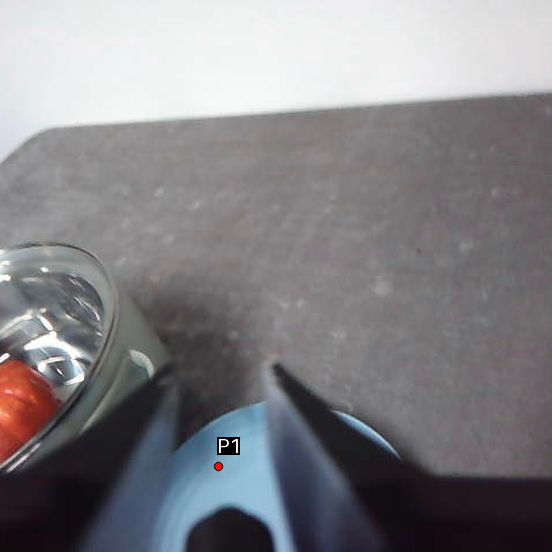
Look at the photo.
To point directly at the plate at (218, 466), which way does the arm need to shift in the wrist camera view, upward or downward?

down

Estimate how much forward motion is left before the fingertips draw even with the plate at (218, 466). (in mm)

around 204 millimetres

